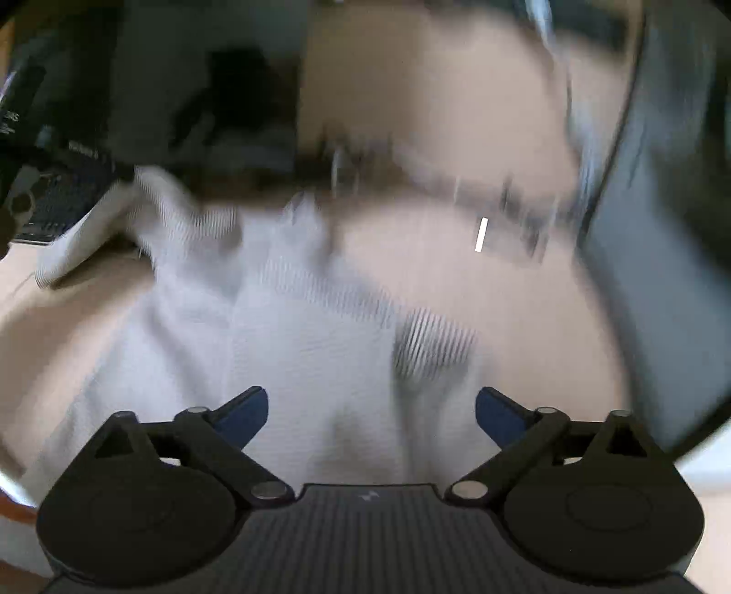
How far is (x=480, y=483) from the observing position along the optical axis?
5.8 centimetres

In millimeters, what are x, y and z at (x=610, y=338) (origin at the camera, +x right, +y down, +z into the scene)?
(293, 33, 337)

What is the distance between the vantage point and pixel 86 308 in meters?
0.293

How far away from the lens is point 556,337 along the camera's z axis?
0.329 meters

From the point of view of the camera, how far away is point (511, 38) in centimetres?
32.3

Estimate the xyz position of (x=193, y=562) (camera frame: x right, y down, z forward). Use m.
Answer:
(-0.026, 0.037, 0.035)

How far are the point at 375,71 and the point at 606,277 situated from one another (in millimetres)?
428

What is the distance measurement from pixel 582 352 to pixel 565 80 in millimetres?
375

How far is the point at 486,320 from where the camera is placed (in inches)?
13.30

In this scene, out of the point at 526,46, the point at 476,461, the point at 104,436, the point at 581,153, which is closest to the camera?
the point at 104,436

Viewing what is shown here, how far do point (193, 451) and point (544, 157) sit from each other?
21.50 inches

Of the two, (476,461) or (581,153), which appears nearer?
(476,461)

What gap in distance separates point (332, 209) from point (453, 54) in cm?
28.9

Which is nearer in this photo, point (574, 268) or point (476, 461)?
point (476, 461)

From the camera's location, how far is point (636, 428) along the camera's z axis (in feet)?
0.223

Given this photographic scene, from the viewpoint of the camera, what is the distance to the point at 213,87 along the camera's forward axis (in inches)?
10.13

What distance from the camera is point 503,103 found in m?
0.395

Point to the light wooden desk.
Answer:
(457, 128)
